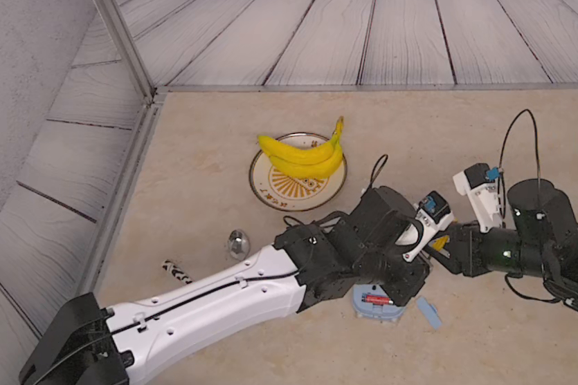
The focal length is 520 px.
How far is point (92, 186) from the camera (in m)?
1.04
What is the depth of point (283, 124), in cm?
118.8
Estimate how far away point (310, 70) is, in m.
1.24
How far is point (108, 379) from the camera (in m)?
0.40
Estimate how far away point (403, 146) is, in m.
1.13
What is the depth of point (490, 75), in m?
1.26
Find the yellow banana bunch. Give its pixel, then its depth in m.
(313, 162), 1.041 m
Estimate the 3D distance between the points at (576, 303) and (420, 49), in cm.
73.1
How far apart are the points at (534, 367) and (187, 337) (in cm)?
59.7
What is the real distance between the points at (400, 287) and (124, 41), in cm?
82.7
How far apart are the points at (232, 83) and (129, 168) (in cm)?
30.4
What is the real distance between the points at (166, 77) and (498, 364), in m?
0.96
